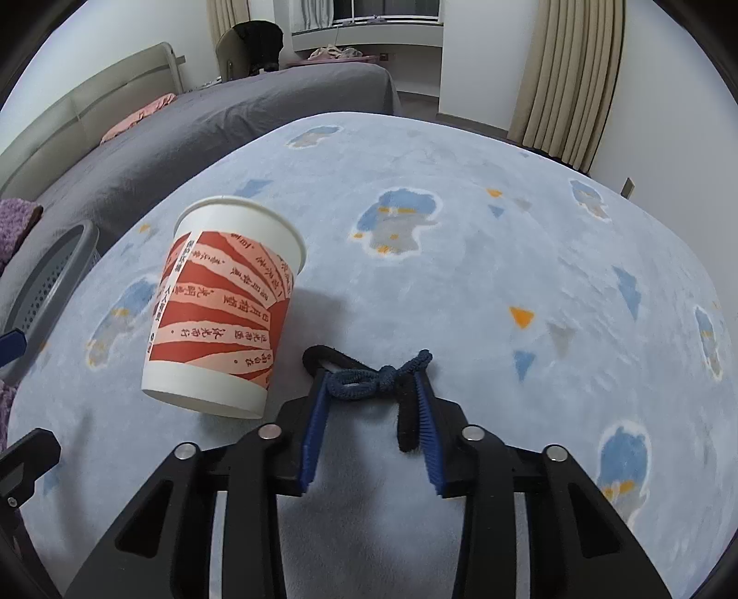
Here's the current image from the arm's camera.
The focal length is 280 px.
(1) Camera-to-spot at pixel (x=202, y=209) range?
1: 17.9 centimeters
2: 10.0 centimeters
3: 5.6 centimeters
Solution: 2
(2) Find the depth of the spot at pixel (x=222, y=490).
1: 6.3 centimeters
2: 13.6 centimeters
3: 2.9 centimeters
Solution: 1
(3) Determine the additional camera distance of the spot at pixel (x=220, y=184) over the spot at pixel (x=519, y=241).
1: 6.5 centimeters
2: 10.1 centimeters
Solution: 1
